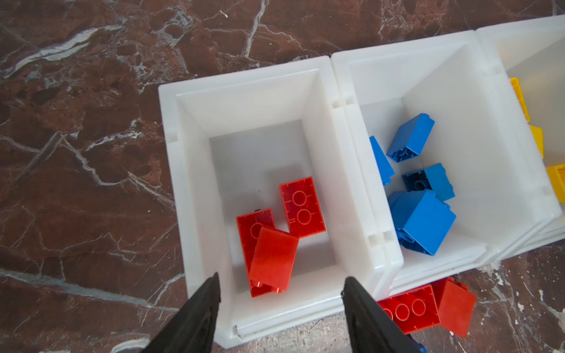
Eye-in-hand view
Comparing the red lego at 303,212 with the white plastic end bin at 256,128, the longer one in reality is the white plastic end bin.
direction to move the red lego at 303,212 to reach the blue lego at 407,146, left or right: right
The photo shows the blue lego at 407,146, relative to the white plastic end bin at 256,128, on the right.
The way the red lego at 303,212 must go, vertically in the frame, to land at the white plastic end bin at 256,128 is up.
Along the image's vertical axis, the blue lego at 407,146 is displaced from the red lego at 303,212 in this direction: up.
